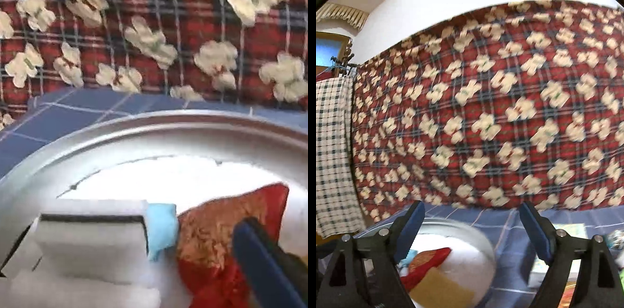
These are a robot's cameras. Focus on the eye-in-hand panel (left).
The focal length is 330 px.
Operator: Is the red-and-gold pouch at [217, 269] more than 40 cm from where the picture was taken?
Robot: no
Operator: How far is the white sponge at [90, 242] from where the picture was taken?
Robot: In this image, the depth of the white sponge at [90, 242] is roughly 15.2 cm.
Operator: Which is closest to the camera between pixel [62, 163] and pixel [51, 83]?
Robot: Of pixel [62, 163] and pixel [51, 83], nearest the camera position is pixel [62, 163].
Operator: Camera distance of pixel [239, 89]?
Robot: From the look of it, pixel [239, 89] is 43.2 cm from the camera.
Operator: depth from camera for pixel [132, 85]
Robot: Pixel [132, 85] is at a depth of 49.2 cm.
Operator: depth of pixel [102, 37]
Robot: In camera coordinates, pixel [102, 37] has a depth of 45.1 cm.
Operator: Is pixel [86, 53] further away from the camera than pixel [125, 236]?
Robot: yes
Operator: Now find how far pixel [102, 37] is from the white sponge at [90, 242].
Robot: Measured in 3D, the distance from the white sponge at [90, 242] to pixel [102, 37] is 37.2 cm.
